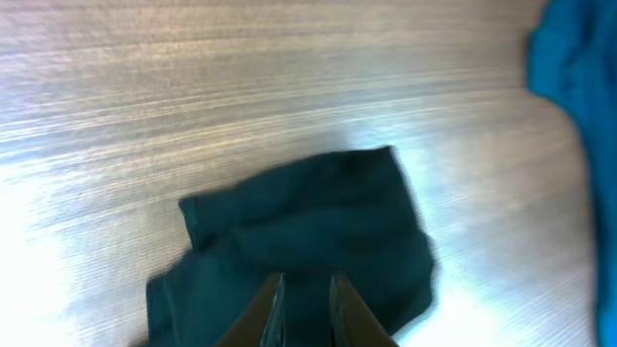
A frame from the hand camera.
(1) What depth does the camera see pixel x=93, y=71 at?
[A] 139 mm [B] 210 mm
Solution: [B] 210 mm
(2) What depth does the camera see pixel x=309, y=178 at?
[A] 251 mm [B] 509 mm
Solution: [A] 251 mm
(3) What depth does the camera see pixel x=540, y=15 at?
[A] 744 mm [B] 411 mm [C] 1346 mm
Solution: [B] 411 mm
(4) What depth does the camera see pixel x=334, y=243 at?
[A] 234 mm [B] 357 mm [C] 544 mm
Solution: [A] 234 mm
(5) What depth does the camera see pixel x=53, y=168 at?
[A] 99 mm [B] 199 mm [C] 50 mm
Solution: [B] 199 mm
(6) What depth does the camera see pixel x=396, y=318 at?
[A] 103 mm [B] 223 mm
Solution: [B] 223 mm
